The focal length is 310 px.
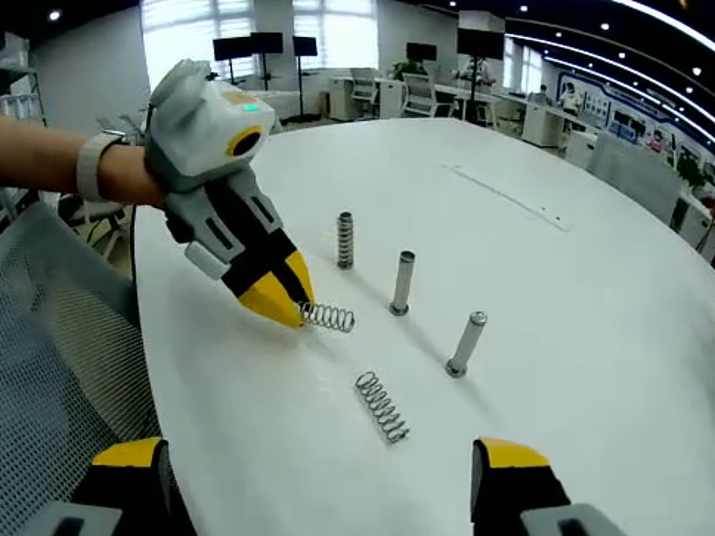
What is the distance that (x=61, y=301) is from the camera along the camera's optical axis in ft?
0.640

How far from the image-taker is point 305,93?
4.278m

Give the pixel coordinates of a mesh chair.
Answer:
[6, 406]

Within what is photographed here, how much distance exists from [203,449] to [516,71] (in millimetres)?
7687

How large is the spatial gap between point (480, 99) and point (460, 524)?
404.7 centimetres

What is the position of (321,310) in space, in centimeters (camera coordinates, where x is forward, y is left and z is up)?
(23.4, 2.7, -3.2)

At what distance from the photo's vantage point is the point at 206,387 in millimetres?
203

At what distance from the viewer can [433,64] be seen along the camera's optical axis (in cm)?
469.1

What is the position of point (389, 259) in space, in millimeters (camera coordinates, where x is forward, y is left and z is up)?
(342, -35, 10)

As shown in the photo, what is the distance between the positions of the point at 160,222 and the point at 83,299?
21.4 centimetres

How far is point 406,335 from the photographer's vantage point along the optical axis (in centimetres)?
25.6

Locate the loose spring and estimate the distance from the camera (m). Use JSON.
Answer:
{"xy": [381, 406], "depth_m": 0.195}

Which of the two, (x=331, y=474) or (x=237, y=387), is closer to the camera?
(x=331, y=474)

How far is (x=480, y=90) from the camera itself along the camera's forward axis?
3.542 metres

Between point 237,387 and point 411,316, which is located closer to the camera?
point 237,387

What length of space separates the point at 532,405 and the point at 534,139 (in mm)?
5441

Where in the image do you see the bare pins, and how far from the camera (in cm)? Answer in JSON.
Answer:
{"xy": [404, 282], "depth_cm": 25.4}

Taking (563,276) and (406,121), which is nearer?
(563,276)

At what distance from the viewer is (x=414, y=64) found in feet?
11.063

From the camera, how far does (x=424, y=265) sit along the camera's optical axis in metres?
0.336
